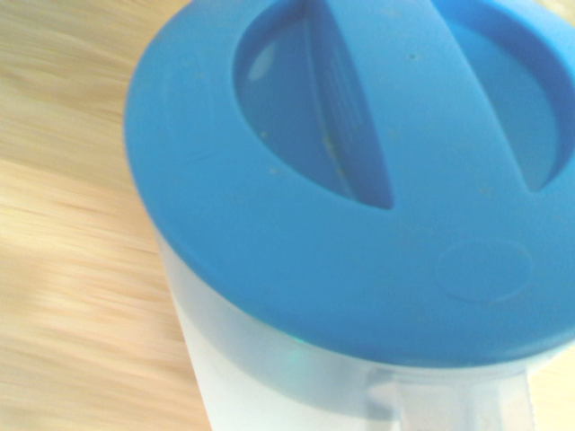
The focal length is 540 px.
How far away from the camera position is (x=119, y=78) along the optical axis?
42.9 centimetres

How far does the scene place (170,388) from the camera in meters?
0.376

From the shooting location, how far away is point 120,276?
38.9cm

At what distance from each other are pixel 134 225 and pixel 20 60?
15.5cm

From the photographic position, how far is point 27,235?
0.385 metres

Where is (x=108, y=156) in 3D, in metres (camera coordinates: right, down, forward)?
(-0.135, -0.040, 0.410)

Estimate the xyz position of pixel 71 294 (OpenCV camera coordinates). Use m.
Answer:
(-0.150, 0.058, 0.380)

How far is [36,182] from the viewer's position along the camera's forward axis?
0.396m

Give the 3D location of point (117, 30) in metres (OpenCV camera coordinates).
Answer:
(-0.137, -0.145, 0.440)

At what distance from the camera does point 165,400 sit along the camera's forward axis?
37.4 cm

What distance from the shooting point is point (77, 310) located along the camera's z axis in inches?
14.87

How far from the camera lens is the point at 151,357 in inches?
14.90

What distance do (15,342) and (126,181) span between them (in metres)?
0.132

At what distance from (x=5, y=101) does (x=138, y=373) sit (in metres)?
0.224

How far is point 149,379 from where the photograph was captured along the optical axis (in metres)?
0.375

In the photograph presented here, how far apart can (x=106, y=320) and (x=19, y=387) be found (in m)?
0.067

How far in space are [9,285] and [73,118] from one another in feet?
0.427

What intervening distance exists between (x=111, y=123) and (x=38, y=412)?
209 mm
